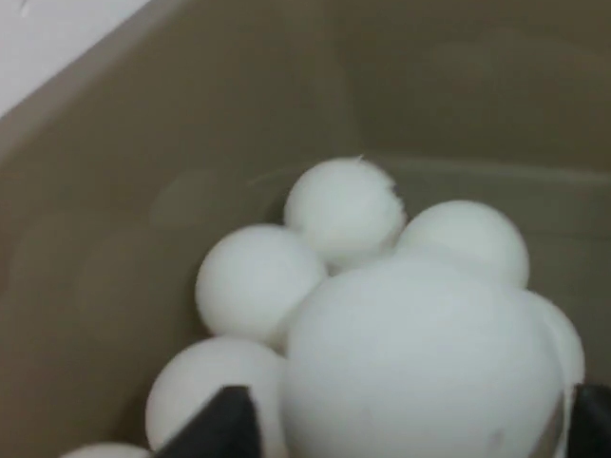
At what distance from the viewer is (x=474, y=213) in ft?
0.799

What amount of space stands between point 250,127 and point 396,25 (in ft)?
0.219

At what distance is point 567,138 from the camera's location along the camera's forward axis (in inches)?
11.55

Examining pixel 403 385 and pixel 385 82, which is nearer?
pixel 403 385

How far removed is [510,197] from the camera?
1.000 feet

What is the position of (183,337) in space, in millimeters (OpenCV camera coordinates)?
(-36, 32, 261)

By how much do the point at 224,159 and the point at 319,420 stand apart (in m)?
0.173

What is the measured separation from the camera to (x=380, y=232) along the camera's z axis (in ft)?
0.863

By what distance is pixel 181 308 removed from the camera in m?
0.258

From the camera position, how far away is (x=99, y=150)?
0.225 metres

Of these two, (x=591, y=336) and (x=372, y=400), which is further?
(x=591, y=336)

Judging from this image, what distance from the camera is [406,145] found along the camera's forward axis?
32.6cm

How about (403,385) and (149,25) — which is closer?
(403,385)

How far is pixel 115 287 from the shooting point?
234 mm

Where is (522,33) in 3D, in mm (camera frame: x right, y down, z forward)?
(72, -66, 282)

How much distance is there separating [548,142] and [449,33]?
0.170 feet

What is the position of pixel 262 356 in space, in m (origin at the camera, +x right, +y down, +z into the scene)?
(-0.011, 0.033, 0.226)

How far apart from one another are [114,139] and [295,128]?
8.7 cm

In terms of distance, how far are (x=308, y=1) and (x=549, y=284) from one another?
0.125 meters

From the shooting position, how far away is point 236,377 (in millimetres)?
217

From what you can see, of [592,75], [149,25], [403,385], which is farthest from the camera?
[592,75]

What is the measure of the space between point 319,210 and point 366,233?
17mm

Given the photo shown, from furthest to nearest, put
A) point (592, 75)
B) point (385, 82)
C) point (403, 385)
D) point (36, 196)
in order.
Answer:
point (385, 82) → point (592, 75) → point (36, 196) → point (403, 385)
